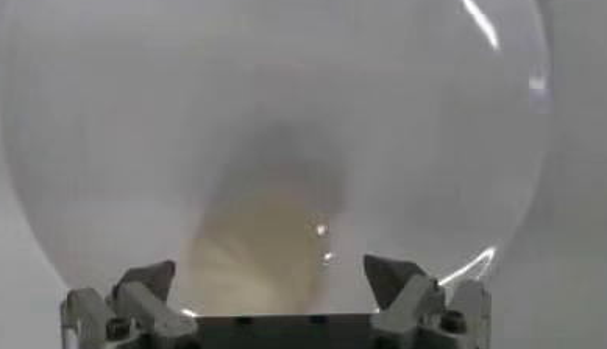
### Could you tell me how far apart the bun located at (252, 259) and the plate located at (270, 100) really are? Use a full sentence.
In the real scene, the bun located at (252, 259) and the plate located at (270, 100) are separated by 9.7 centimeters, point to point.

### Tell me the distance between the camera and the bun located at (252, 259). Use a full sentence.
The bun located at (252, 259) appears at a camera distance of 31.4 centimeters.

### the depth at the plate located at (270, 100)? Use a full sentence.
The camera sees the plate located at (270, 100) at a depth of 31.1 centimeters.

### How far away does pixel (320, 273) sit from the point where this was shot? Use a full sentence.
Pixel (320, 273) has a depth from the camera of 32.7 centimeters.

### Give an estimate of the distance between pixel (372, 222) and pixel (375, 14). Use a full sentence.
From pixel (372, 222) to pixel (375, 14) it is 12.8 centimeters.

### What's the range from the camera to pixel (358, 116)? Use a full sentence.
From where the picture was taken, pixel (358, 116) is about 32.1 centimeters away.

